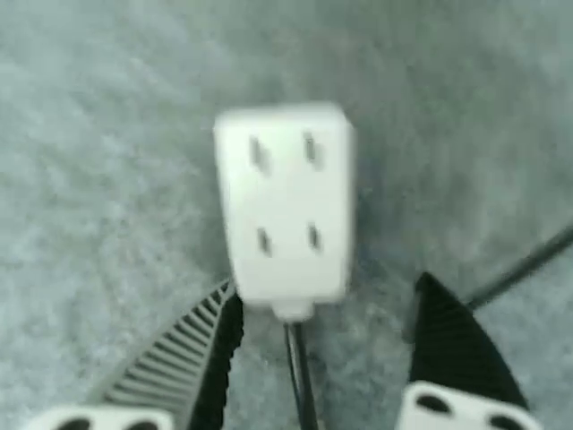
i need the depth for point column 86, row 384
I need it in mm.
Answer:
131 mm.
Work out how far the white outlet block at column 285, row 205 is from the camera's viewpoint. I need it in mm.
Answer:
95 mm.
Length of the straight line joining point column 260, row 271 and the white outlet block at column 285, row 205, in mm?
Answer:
18 mm.
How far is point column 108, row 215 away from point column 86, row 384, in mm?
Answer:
59 mm.
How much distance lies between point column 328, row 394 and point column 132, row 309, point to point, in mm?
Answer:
70 mm.
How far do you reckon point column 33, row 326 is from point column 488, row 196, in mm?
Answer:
142 mm.
